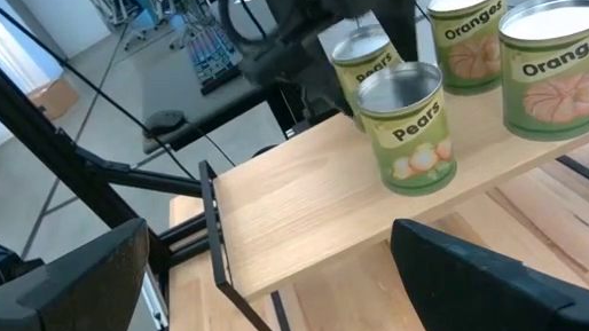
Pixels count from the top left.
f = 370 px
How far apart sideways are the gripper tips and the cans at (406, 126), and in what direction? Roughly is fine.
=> 12 centimeters right
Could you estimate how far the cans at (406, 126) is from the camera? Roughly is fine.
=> ~29 centimeters
